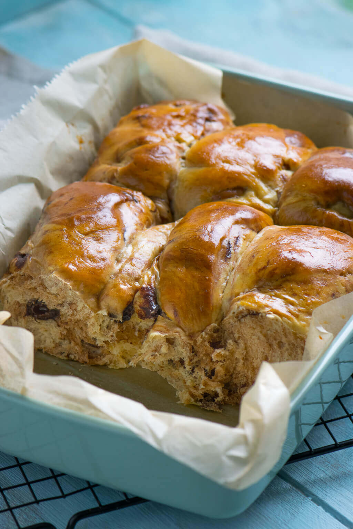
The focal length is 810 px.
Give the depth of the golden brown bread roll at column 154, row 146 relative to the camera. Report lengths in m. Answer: 0.511 metres.
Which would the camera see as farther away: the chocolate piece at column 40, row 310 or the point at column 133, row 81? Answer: The point at column 133, row 81.
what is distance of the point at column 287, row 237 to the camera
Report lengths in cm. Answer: 43.4 centimetres.
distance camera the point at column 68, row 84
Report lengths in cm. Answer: 55.7 centimetres.
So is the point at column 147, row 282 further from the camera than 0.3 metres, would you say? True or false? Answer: True.
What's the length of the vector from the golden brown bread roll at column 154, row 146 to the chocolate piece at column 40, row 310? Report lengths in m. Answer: 0.129 metres.
